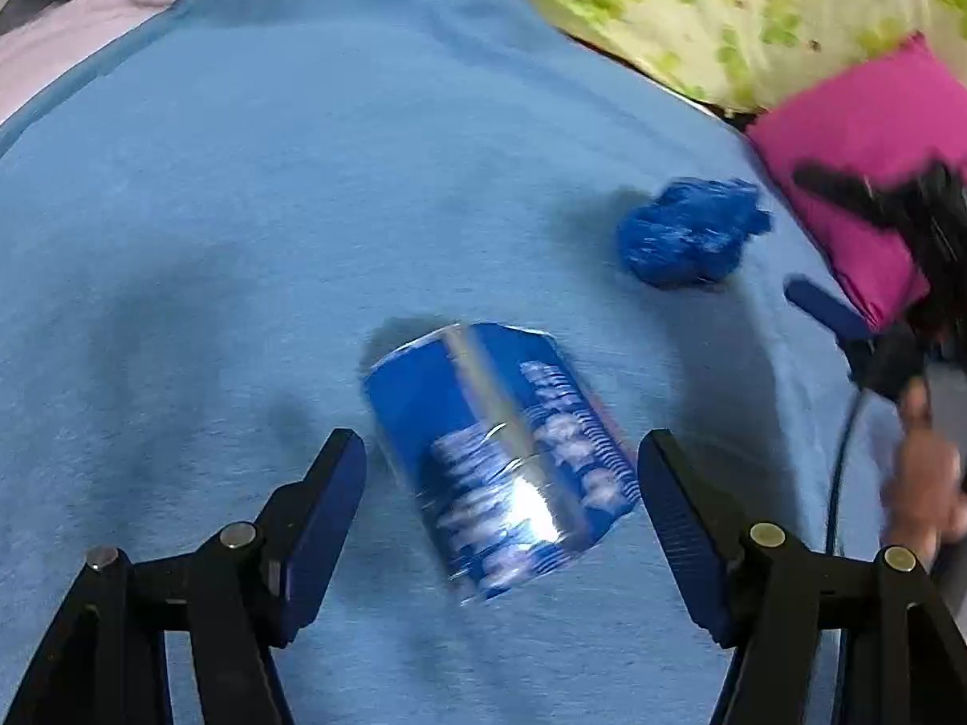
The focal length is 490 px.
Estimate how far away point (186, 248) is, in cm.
17.0
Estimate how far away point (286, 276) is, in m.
0.184
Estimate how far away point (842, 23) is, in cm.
55.6
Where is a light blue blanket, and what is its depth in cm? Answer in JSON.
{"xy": [218, 208], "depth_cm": 18.8}
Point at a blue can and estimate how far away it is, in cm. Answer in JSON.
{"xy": [503, 458], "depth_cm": 13.6}
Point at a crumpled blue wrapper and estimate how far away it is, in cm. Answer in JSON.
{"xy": [692, 232], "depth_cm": 24.9}
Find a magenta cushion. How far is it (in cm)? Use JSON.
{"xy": [892, 154], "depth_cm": 39.7}
